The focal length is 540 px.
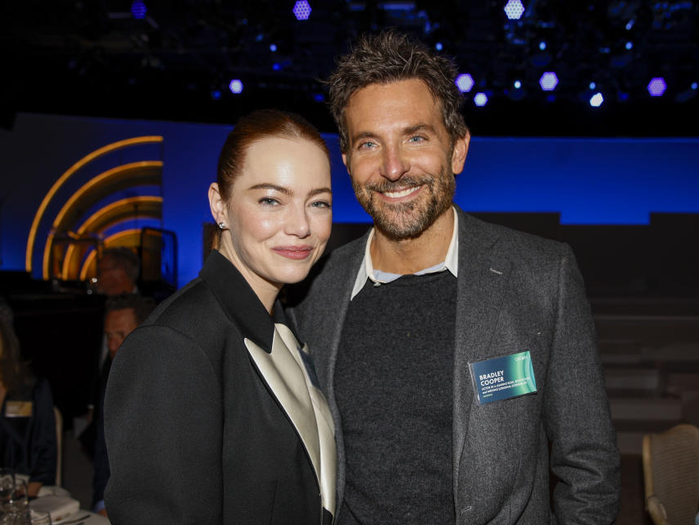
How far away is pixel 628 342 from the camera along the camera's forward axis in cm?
625

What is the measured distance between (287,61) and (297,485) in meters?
5.19

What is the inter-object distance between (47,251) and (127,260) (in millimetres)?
6601

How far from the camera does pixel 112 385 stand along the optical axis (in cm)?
104

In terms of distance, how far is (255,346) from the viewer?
1239mm

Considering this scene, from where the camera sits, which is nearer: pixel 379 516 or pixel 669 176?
pixel 379 516

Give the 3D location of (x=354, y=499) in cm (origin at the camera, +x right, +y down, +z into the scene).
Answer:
(1, 67, 151)

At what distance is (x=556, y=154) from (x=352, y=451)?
6535mm

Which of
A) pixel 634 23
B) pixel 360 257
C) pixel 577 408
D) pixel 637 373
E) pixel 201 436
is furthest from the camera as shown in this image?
pixel 637 373

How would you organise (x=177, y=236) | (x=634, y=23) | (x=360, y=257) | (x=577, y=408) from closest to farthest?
(x=577, y=408) < (x=360, y=257) < (x=634, y=23) < (x=177, y=236)

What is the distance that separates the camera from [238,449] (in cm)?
114

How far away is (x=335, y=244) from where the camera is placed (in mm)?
5585

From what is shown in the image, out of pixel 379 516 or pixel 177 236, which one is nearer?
pixel 379 516

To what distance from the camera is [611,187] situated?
7093mm

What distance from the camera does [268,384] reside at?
1.21m

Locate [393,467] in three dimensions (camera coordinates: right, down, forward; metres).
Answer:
(0.12, 0.56, 1.48)

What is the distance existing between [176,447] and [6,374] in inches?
101

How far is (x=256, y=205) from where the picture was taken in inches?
49.6

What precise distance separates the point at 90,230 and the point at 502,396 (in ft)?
43.8

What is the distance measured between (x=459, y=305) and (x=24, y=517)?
5.72 feet

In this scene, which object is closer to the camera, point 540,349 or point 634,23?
point 540,349

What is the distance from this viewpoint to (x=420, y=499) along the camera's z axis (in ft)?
4.79

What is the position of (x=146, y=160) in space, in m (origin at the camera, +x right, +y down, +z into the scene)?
(-3.61, -1.81, 9.54)
